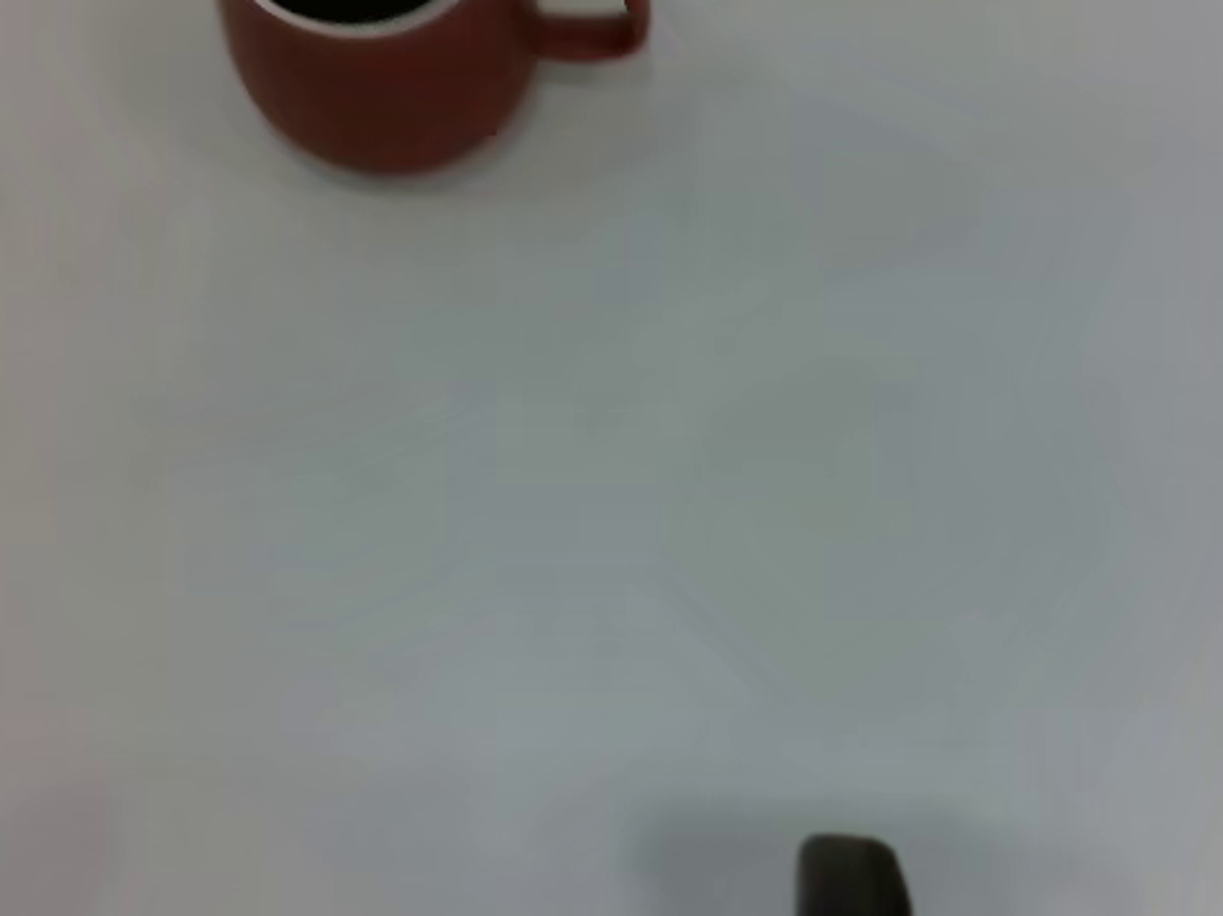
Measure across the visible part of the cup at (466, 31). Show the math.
True size ≈ 12.7 cm
Opposite edges: (226, 31), (646, 31)
Size in the image = 646 - 226 = 420 px
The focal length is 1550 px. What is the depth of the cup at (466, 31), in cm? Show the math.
Depth = focal length · true size / size in the image = 1550 · 12.7 / 420 = 46.9 cm
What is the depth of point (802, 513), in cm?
49.1
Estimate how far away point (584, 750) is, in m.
0.471
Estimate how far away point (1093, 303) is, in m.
0.512
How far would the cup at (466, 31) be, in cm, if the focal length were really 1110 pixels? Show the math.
Depth = focal length · true size / size in the image = 1110 · 12.7 / 420 = 33.6 cm
